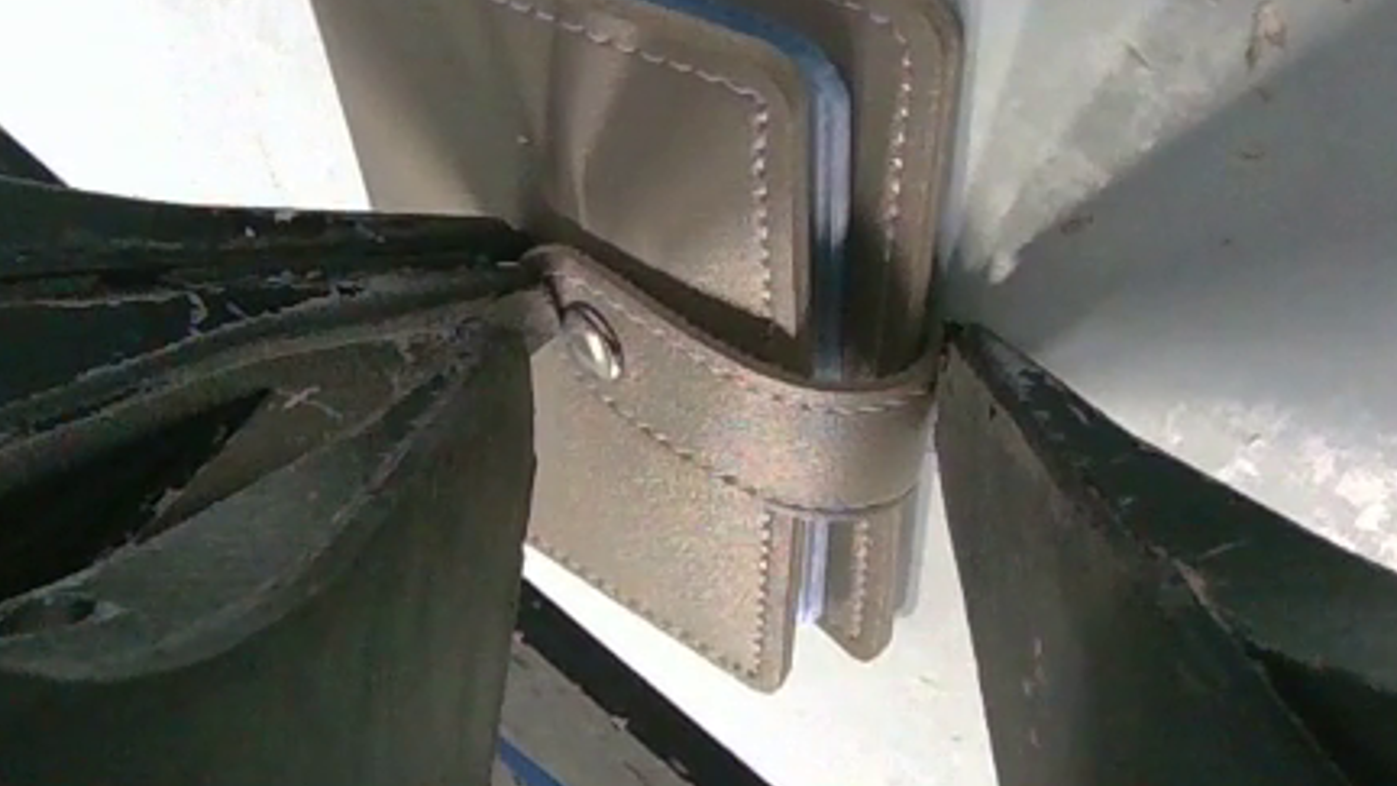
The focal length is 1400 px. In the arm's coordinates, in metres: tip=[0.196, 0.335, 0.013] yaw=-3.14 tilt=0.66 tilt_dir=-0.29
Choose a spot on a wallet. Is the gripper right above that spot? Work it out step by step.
Wallet: at (645, 76)
Spot straight below the gripper: (740, 353)
Offset right in the image ≈ -0.006 m
Offset up in the image ≈ 0.038 m
Image right, in the arm's axes = (cos(yaw), sin(yaw)) = (cos(-3.14), sin(-3.14)) = (-1.000, -0.002)
Image up, in the arm's axes = (-sin(yaw), cos(yaw)) = (0.002, -1.000)
Move = offset right · image right + offset up · image up = -0.006 · (-1.000, -0.002) + 0.038 · (0.002, -1.000) = (0.006, -0.038) m
Goal = tip + move = (0.196, 0.335) + (0.006, -0.038) = (0.202, 0.297) m
Distance to move = √(0.006² + (-0.038)²) = 0.038 m
Lined up (within 0.02 m)? 0.038 ≥ 0.02, so no
